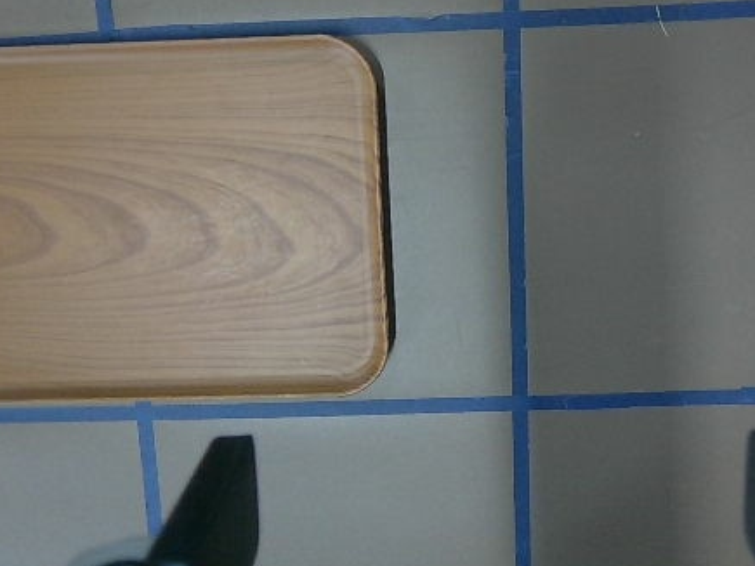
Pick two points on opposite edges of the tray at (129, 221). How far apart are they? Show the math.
True size ≈ 22.4 cm
Opposite edges: (123, 43), (136, 395)
Size in the image = sqrt((136 - 123)^2 + (395 - 43)^2) = 352 px
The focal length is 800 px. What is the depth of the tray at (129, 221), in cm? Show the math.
Depth = focal length * true size / size in the image = 800 * 22.4 / 352 = 50.9 cm
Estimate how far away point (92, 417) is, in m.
0.523
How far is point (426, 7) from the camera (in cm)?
47.9
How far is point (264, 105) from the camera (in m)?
0.489
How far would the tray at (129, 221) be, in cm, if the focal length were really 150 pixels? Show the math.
Depth = focal length * true size / size in the image = 150 * 22.4 / 352 = 9.5 cm
